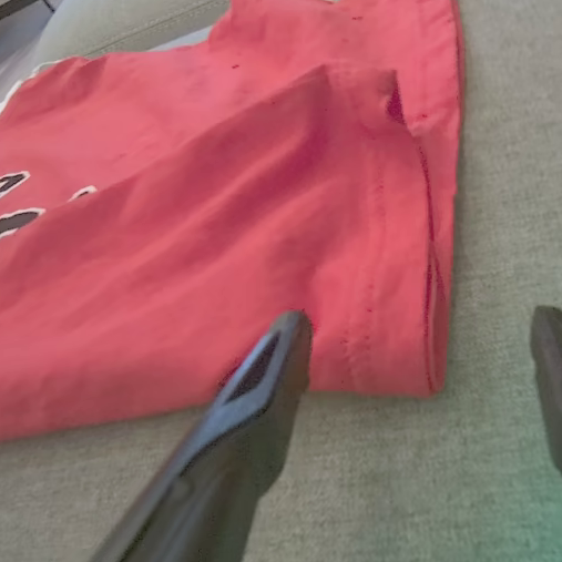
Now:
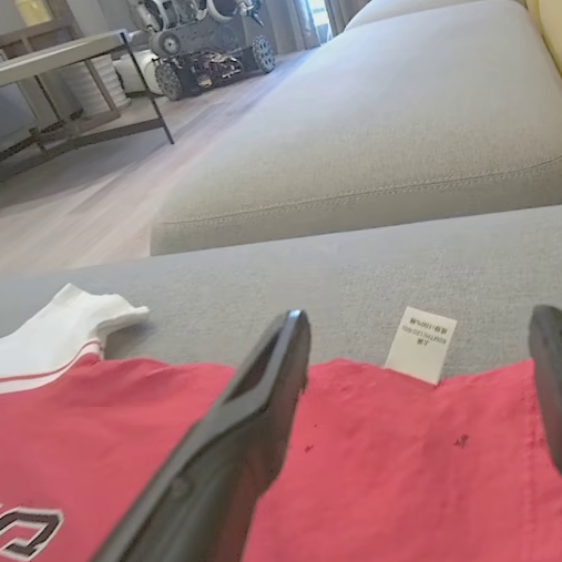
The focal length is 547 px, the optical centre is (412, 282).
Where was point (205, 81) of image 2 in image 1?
out of view
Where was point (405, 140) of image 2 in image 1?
out of view
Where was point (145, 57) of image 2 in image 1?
out of view
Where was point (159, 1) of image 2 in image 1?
out of view
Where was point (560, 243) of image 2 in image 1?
out of view
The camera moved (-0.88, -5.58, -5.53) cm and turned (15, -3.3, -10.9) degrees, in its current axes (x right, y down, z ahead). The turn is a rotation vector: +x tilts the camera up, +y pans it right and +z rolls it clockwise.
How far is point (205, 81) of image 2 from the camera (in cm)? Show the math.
Same point in image 1: out of view, so can't triangulate
Estimated depth ≈ 318.0 cm
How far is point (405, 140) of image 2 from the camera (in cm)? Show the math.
Same point in image 1: out of view, so can't triangulate
Estimated depth ≈ 64.1 cm
